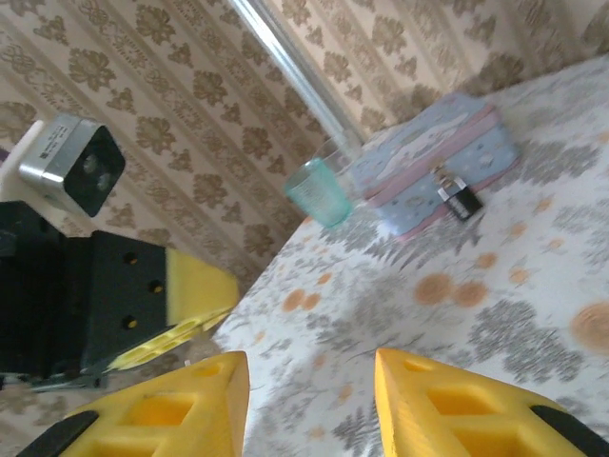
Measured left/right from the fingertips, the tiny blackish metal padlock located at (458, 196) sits 6.6 in to the right.
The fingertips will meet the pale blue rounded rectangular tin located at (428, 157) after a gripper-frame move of 5.3 in to the right, 1.2 in down and 13.1 in forward.
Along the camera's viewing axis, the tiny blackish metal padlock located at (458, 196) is 16.1 in out.
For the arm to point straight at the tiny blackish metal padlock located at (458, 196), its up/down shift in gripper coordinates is 2.7 in down.
